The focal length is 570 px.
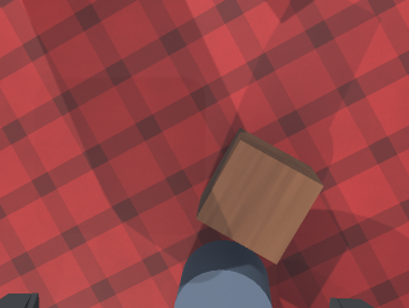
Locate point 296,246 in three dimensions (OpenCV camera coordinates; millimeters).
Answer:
(41, 41, 267)

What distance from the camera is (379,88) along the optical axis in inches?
9.94

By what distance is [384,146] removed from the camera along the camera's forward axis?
257 millimetres

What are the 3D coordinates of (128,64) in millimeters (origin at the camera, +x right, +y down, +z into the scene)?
(-35, -41, 256)

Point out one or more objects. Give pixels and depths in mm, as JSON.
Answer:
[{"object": "cylinder", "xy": [223, 304], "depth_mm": 236}, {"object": "cube", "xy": [258, 196], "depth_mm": 227}]

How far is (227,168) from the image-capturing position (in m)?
0.225

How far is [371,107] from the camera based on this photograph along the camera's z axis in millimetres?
254

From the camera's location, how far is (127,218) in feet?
0.884

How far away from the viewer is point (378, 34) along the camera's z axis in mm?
248

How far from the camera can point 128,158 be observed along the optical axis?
0.264 meters

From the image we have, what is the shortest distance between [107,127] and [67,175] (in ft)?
0.101

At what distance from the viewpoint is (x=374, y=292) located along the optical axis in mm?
269
